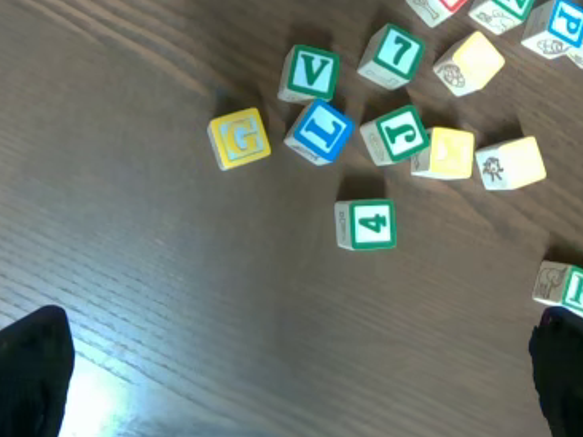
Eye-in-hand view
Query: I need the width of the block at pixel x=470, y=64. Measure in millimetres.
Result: 41 millimeters
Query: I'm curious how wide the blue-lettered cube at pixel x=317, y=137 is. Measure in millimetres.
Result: 32 millimeters
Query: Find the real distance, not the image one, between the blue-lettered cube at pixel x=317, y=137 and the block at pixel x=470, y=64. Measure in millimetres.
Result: 119 millimeters
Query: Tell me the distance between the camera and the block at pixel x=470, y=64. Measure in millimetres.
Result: 348 millimeters
